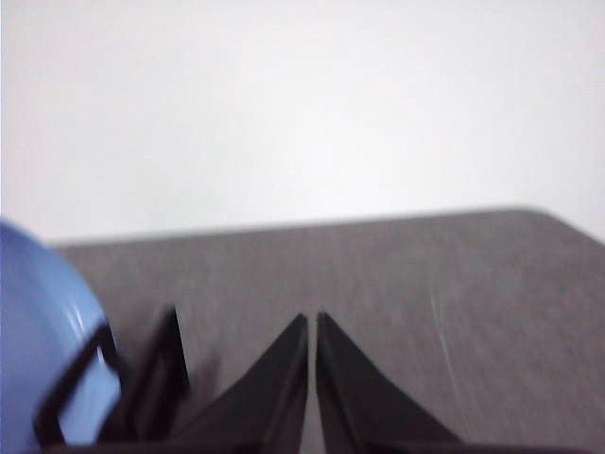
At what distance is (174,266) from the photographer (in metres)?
0.625

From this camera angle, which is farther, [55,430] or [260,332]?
[260,332]

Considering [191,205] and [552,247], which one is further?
[191,205]

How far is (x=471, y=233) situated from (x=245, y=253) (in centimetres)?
35.9

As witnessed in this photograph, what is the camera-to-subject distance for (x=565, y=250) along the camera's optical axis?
596mm

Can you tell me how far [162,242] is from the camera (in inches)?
28.41

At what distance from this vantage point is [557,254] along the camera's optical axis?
1.915ft

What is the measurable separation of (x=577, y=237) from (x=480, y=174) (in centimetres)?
18.0

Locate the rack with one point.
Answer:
(113, 378)

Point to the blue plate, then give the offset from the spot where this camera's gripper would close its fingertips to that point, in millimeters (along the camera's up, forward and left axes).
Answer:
(43, 322), offset (-48, 220, 215)

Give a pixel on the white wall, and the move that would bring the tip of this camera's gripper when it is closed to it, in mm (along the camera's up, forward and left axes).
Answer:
[302, 104], offset (223, 558, 12)

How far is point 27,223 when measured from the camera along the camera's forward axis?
720mm

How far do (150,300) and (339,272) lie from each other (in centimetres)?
24.2

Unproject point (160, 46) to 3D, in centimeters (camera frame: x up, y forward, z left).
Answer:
(26.4, 63.2, 22.1)

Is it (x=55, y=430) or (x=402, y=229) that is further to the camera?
(x=402, y=229)

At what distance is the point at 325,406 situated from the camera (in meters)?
0.102

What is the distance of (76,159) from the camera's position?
688mm

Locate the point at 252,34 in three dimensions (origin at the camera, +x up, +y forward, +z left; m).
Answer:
(0.285, 0.637, 0.085)

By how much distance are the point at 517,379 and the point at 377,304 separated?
0.166m

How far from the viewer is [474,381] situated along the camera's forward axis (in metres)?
0.359
